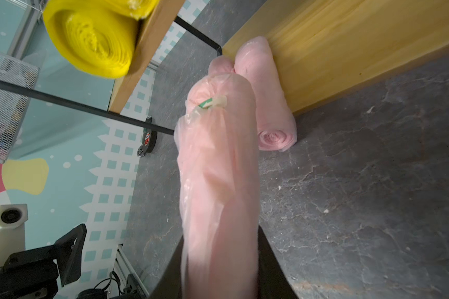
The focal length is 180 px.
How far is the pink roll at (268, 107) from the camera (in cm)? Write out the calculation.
True span ≈ 14.0 cm
Endpoints: (248, 41), (282, 151)
Span in the image = √((282 − 248)² + (151 − 41)²) = 115 px
Distance from the camera = focal length × true span / span in the image = 180 × 14.0 / 115 = 21.9 cm
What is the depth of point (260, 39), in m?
0.232
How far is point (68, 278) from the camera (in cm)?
26.4
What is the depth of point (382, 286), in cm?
13.0
